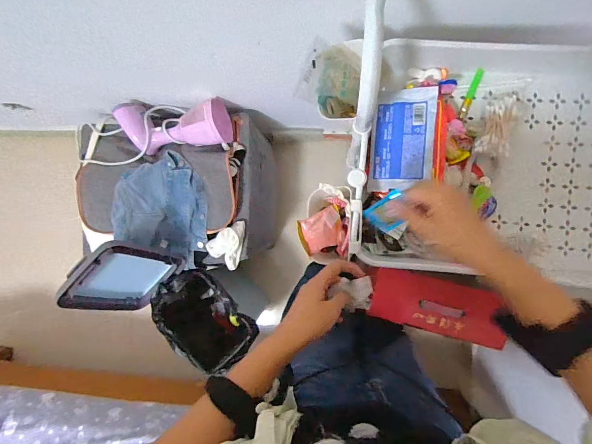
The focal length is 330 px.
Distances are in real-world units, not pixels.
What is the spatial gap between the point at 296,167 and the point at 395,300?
0.66m

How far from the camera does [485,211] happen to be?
1.577 ft

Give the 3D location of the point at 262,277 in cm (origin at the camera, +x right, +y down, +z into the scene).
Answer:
(-11.4, 19.0, 115.0)

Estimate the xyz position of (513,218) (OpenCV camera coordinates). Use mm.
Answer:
(315, -5, 485)

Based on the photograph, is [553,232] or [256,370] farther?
[553,232]

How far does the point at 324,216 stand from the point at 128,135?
2.324ft

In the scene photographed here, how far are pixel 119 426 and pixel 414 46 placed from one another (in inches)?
41.10

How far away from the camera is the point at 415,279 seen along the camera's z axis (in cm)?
83.6

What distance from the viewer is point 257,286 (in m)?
1.13

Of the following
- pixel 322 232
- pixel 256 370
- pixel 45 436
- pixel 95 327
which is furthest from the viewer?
pixel 95 327

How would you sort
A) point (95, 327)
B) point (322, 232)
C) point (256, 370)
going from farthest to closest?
1. point (95, 327)
2. point (322, 232)
3. point (256, 370)

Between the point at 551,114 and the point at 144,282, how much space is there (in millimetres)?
952

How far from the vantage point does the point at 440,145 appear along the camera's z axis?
1.502ft

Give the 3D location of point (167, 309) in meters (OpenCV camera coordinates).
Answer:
(-0.370, 0.251, 0.964)

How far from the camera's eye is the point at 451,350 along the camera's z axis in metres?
1.28

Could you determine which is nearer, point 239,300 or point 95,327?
point 239,300

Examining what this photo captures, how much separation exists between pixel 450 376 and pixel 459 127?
1136 mm

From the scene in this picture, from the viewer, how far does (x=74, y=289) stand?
741 mm

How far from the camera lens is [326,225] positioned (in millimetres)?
457

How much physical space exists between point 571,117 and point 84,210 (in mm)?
1056

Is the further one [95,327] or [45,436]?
[95,327]

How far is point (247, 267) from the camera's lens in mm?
1107

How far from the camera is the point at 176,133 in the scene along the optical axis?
884mm
